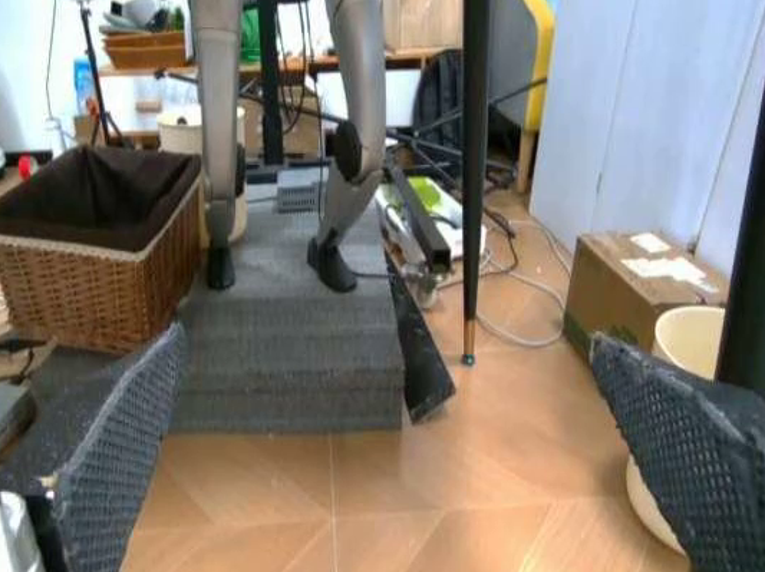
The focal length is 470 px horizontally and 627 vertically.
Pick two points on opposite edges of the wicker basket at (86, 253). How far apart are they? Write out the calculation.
Physical size ≈ 49.0 cm
Edges: (84, 348), (90, 146)
Apparent size = √((90 - 84)² + (348 - 146)²) = 202 px
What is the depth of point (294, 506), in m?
0.88
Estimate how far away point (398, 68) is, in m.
2.35
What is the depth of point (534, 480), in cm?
91.2
